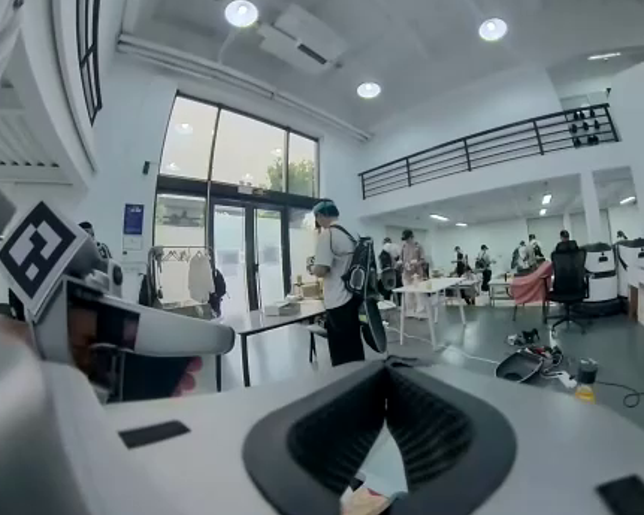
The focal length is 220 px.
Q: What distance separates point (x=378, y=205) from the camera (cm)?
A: 590.4 cm.
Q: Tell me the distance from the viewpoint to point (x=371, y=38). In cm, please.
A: 335.1 cm.
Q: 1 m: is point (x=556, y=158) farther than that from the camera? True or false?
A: True.
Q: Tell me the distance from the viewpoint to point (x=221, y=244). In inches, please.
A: 176.5 in.
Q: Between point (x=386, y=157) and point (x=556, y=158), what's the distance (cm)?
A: 417.5 cm.
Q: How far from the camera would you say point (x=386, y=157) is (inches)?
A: 223.2 in.
